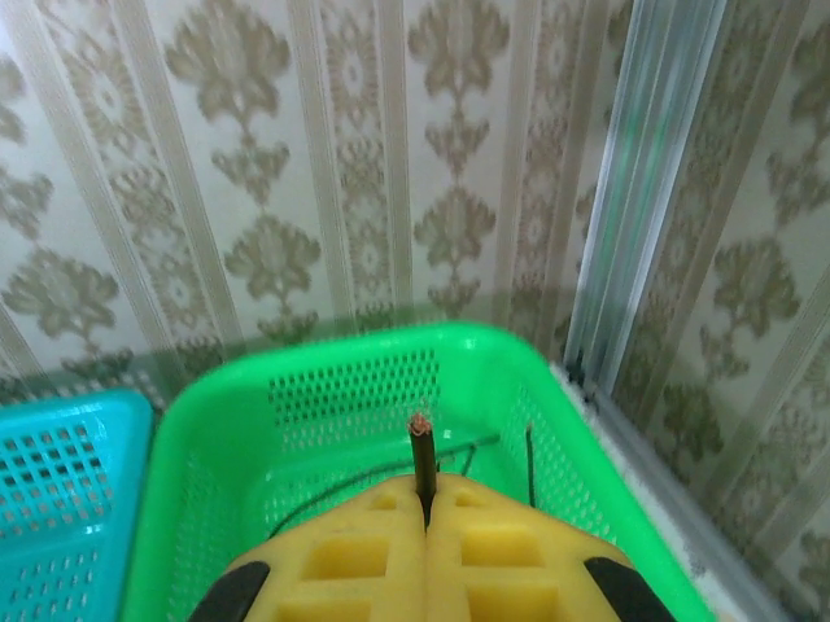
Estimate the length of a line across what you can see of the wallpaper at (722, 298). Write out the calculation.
Physical span: about 36.8 cm
Opposite edges: (722, 30), (722, 529)
Apparent span = 529 - 30 = 499 px
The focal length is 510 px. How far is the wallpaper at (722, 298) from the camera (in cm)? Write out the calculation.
Distance = focal length * physical span / apparent span = 510 * 36.8 / 499 = 37.6 cm
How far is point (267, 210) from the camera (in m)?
0.349
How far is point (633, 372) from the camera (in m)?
0.483
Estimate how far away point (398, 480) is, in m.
0.088
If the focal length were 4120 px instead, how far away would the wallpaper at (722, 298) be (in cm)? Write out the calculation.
Distance = focal length * physical span / apparent span = 4120 * 36.8 / 499 = 303.8 cm
